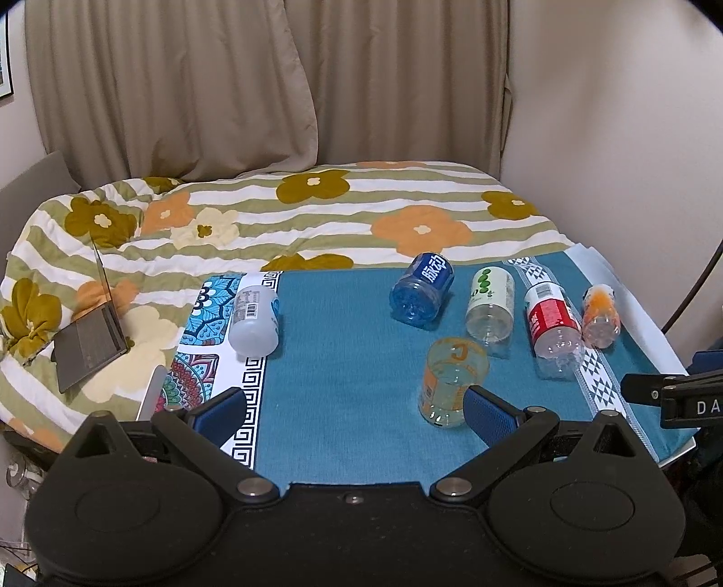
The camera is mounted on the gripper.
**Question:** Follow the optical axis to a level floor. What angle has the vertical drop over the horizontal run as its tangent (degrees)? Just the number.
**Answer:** 41

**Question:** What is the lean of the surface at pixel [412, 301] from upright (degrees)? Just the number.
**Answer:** 4

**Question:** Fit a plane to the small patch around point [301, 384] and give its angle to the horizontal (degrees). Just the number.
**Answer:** 0

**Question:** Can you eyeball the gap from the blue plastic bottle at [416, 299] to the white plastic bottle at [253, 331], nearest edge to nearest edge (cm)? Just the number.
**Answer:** 13.6

